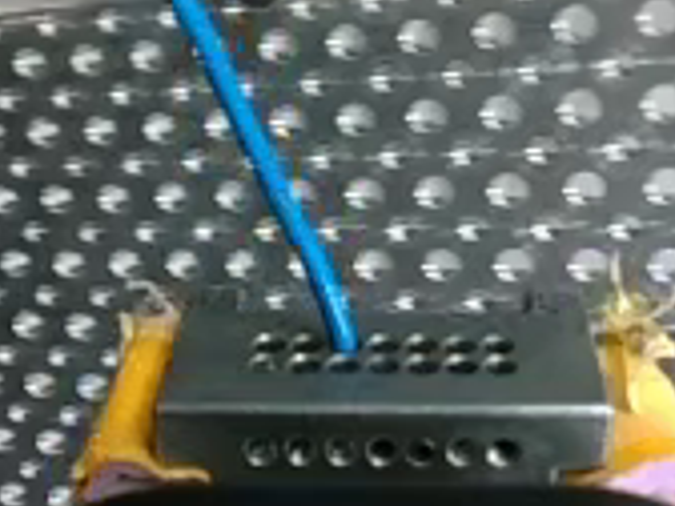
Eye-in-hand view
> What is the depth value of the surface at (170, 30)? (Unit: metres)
The depth is 0.337 m.
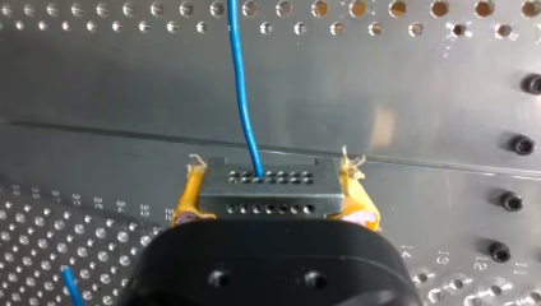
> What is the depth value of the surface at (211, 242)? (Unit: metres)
The depth is 0.082 m.
